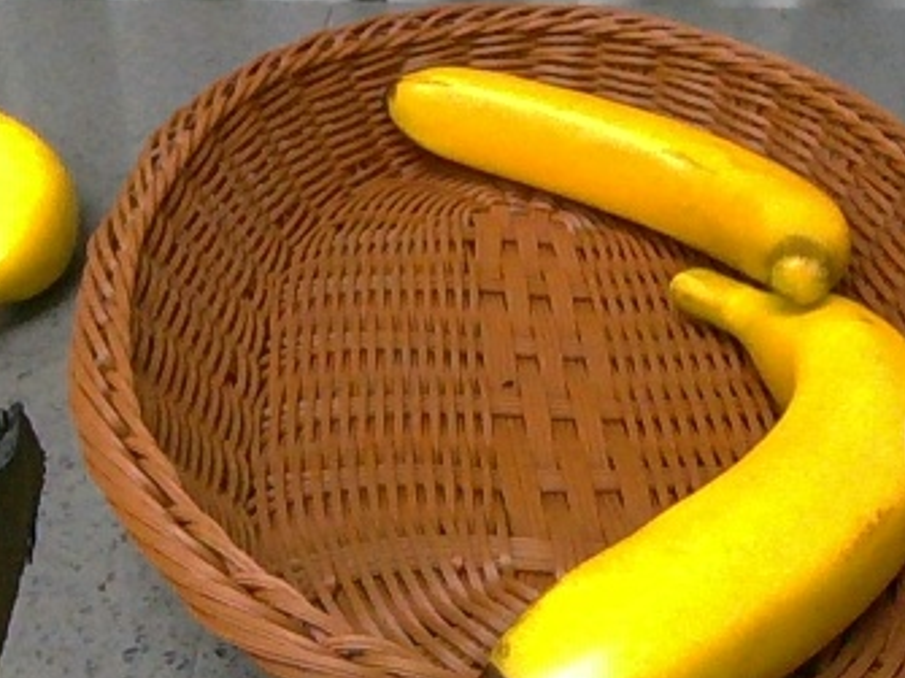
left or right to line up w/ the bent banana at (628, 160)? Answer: Right.
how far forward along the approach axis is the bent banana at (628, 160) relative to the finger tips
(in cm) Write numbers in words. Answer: Twenty-six centimetres.
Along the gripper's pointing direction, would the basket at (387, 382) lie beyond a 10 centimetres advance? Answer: Yes.
